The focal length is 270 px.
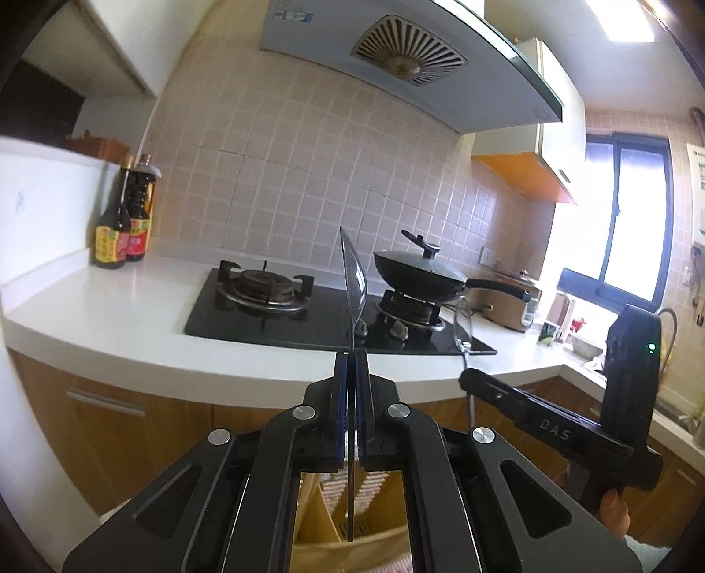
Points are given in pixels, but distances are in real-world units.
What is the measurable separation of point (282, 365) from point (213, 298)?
247 millimetres

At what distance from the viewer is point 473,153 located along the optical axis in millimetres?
1020

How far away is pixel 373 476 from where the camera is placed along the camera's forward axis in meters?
0.21

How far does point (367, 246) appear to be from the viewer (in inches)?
38.69

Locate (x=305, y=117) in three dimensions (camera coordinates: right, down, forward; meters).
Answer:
(-0.156, -0.582, 0.754)

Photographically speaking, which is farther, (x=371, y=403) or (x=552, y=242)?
(x=552, y=242)

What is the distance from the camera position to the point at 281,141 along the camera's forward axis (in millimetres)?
755

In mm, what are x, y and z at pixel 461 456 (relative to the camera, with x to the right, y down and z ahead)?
(31, 46, 62)

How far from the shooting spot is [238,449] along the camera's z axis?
0.07m

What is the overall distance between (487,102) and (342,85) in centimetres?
51.2

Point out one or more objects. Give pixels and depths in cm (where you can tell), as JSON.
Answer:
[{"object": "clear plastic spoon", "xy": [354, 273]}, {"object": "black gas hob", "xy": [265, 318], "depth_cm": 49.1}, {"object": "lidded black wok", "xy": [419, 273], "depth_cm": 65.9}, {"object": "white counter", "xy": [110, 304]}, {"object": "rice cooker", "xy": [507, 304], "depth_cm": 106.4}]

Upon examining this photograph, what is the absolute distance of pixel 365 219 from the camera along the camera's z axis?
37.33 inches

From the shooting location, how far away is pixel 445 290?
0.67 metres

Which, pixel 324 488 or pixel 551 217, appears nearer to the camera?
pixel 324 488

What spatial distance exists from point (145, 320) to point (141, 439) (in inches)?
7.53

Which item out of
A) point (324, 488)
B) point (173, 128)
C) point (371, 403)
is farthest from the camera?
point (173, 128)

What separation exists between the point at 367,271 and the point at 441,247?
1.192 ft

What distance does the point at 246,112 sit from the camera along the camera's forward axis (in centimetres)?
67.8
